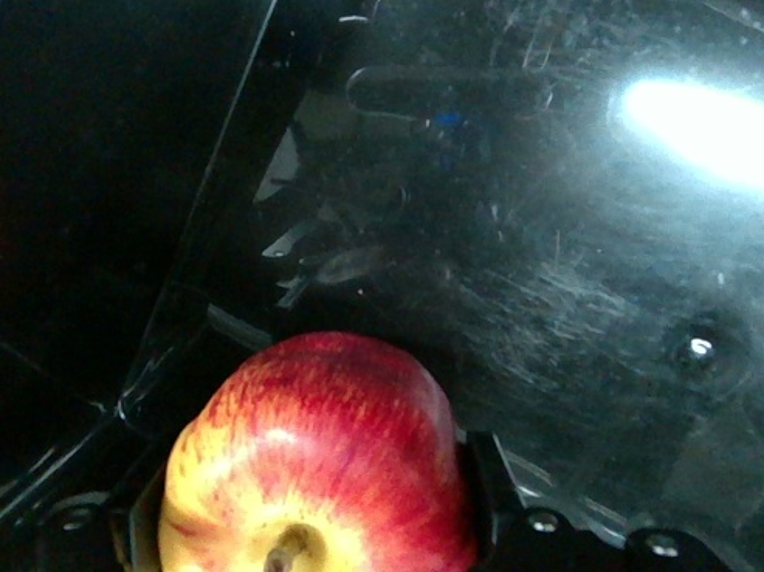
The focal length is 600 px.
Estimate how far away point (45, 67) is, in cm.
9.4
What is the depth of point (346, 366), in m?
0.134
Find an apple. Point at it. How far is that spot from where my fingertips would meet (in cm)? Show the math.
Where the fingertips would meet: pixel (326, 477), depth ≈ 16.4 cm
Apple: pixel (316, 498), depth ≈ 11.6 cm
Forward = object depth - fingertip depth = 11.6 - 16.4 = -4.8 cm
Right of the fingertips ≈ 0.1 cm
Down from the fingertips ≈ -1.4 cm
Distance = √(forward² + right² + down²) = √((-4.8)² + 0.1² + (-1.4)²) = 5.0 cm
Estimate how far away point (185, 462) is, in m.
0.120
